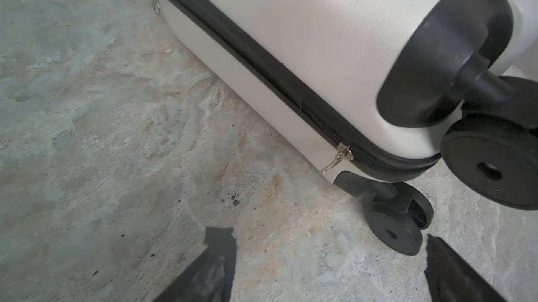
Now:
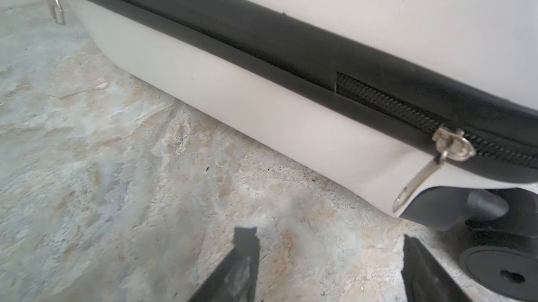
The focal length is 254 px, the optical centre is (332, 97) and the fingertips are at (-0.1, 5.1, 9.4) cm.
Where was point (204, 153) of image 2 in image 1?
[232, 114]
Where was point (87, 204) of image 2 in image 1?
[161, 131]
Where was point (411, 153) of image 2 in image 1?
[332, 150]
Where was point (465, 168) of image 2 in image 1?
[354, 165]
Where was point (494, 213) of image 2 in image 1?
[387, 195]
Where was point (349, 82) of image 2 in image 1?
[306, 107]
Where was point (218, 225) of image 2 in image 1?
[236, 161]
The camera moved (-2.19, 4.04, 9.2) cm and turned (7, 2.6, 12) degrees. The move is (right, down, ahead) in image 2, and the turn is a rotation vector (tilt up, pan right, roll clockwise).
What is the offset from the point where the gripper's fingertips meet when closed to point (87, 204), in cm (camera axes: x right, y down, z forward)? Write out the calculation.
Match in image 1: (161, 131)
Lens distortion: small
Without the rotation = (161, 131) rotated by (-7, -2.6, -12) degrees = (153, 204)
Parallax in x = 153 - 87 = 66 px
Pixels from centre = 153 - 332 = -179 px
Depth = (focal length × move right - pixels from centre × move ahead) / parallax = (254 × (-2.19) - (-179) × 9.2) / 66 = (-556.26 - (-1646.8)) / 66 = 1090.54 / 66 = 16.5 cm
Right of the camera ≈ -15.9 cm
Down from the camera ≈ 6.5 cm
From the fingertips = (right, down, depth) - fingertips = (-15.9, 6.5, 16.5) - (-0.1, 5.1, 9.4) = (-15.8, 1.4, 7.1) cm
Would the fingertips close on that exact spot? no
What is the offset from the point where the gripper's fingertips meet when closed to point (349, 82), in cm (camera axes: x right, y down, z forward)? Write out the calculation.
Match in image 1: (306, 107)
Lens distortion: small
Without the rotation = (306, 107) rotated by (-7, -2.6, -12) degrees = (300, 145)
Parallax in y = 145 - 82 = 63 px
Pixels from centre = 145 - 97 = 48 px
Depth = (focal length × move down - pixels from centre × move ahead) / parallax = (254 × 4.04 - 48 × 9.2) / 63 = (1026.16 - 441.6) / 63 = 584.56 / 63 = 9.3 cm
Right of the camera = (x - centre x) × depth / focal length = (349 - 332) × 9.3 / 254 = 0.6 cm
Down from the camera = (y - centre y) × depth / focal length = (82 - 97) × 9.3 / 254 = -0.5 cm
From the fingertips = (right, down, depth) - fingertips = (0.6, -0.5, 9.3) - (-0.1, 5.1, 9.4) = (0.7, -5.6, -0.1) cm
Would the fingertips close on that exact spot? no
